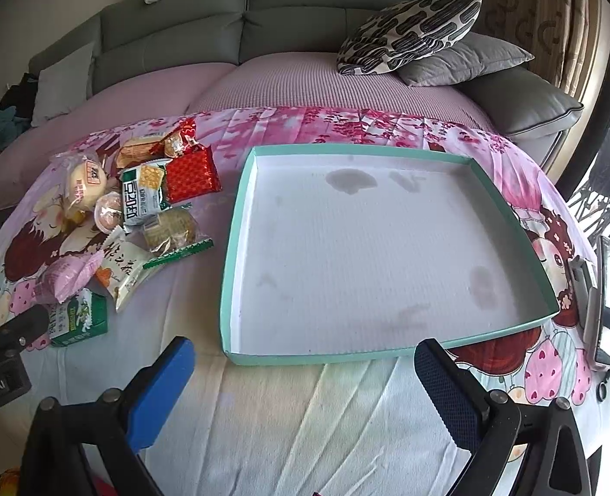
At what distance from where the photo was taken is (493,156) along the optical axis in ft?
1.169

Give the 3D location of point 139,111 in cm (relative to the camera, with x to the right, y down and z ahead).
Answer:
(-42.0, -35.5, 51.8)

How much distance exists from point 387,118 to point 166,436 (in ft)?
1.674

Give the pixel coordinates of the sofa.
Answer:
(298, 8)

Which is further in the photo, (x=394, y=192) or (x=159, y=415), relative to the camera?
(x=394, y=192)

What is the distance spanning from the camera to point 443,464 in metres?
0.118

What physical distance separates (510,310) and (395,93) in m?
0.482

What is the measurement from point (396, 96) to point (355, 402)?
549 mm

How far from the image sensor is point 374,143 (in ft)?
1.138

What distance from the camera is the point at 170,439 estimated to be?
130 millimetres

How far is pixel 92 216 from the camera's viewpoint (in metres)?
0.269

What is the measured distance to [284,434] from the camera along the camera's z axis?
139mm

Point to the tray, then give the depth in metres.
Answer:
(510,220), 0.231 metres

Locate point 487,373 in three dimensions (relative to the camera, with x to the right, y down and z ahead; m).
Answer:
(0.145, 0.097, 0.158)

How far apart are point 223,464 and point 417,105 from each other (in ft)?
2.022

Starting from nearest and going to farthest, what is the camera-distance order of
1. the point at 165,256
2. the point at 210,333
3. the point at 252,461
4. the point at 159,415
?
1. the point at 159,415
2. the point at 252,461
3. the point at 210,333
4. the point at 165,256

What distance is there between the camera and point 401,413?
14.6cm

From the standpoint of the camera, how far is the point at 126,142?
0.305 metres

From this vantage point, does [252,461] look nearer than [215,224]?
Yes
